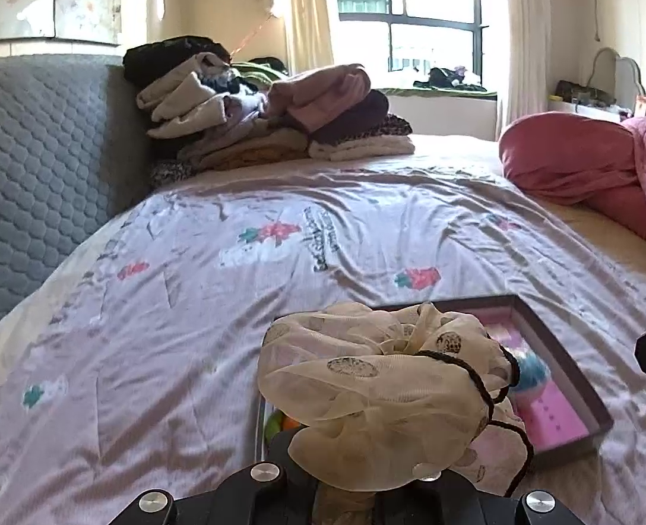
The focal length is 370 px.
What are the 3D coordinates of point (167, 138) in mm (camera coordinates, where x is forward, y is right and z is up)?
(1262, -594, 486)

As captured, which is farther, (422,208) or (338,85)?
(338,85)

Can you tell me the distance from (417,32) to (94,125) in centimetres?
319.7

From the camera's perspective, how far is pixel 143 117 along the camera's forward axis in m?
1.25

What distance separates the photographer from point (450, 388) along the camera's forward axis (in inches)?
2.96

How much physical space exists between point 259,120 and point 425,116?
1932mm

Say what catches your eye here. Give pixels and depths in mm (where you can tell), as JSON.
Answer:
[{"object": "dark cord", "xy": [481, 391]}, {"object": "sheer drawstring pouch", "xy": [386, 380], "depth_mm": 75}]

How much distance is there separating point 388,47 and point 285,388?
3719 mm

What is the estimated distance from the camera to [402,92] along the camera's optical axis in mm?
2692

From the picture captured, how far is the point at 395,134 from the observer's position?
1.31 m

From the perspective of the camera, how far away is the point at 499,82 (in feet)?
8.76

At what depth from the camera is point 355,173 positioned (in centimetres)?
95.9

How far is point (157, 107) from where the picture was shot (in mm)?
1188

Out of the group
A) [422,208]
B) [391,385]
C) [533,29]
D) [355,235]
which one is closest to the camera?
[391,385]

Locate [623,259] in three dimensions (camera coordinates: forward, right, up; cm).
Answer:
(54.0, 58.3, 2.7)

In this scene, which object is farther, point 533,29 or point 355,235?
point 533,29

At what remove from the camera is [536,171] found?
2.696ft

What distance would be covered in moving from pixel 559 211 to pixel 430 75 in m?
2.59
